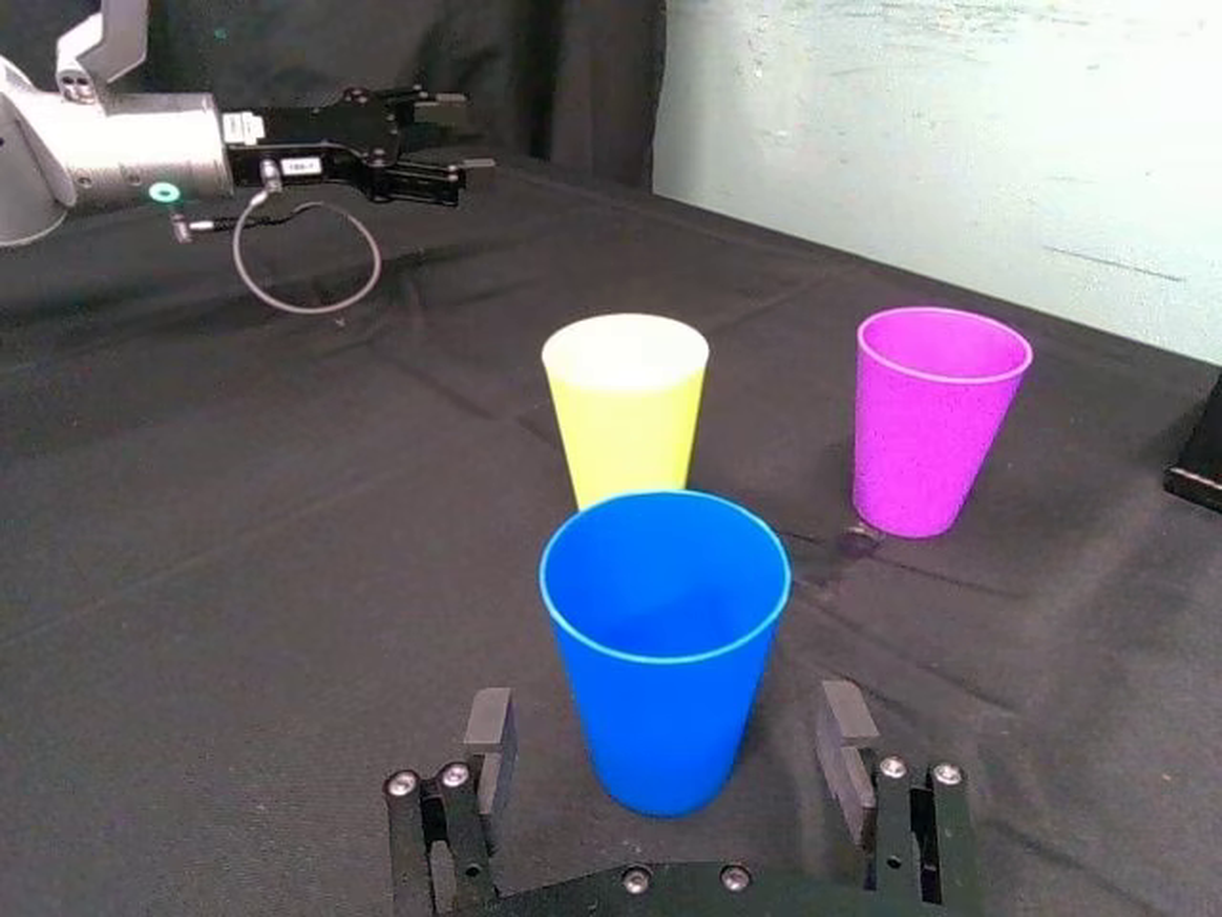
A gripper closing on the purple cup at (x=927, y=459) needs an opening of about 0.052 m.
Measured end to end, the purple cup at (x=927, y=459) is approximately 0.094 m.
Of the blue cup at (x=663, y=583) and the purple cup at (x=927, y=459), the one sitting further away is the purple cup.
